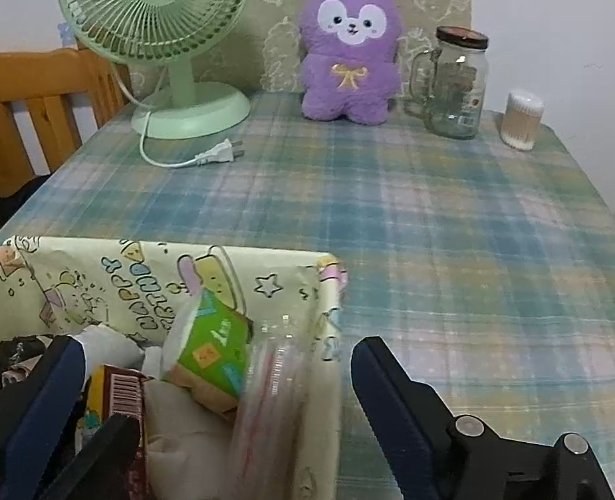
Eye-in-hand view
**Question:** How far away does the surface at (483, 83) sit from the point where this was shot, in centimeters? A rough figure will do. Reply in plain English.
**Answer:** From the viewpoint of this photo, the surface at (483, 83) is 48 cm away.

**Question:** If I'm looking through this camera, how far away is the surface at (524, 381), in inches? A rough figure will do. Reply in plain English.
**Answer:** The range from the camera to the surface at (524, 381) is 10 in.

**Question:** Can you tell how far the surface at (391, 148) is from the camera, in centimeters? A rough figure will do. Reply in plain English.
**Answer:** The distance between the lens and the surface at (391, 148) is 49 cm.

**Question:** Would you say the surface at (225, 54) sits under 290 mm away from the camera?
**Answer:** Nope

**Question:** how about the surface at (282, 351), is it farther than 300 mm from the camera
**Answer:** Nope

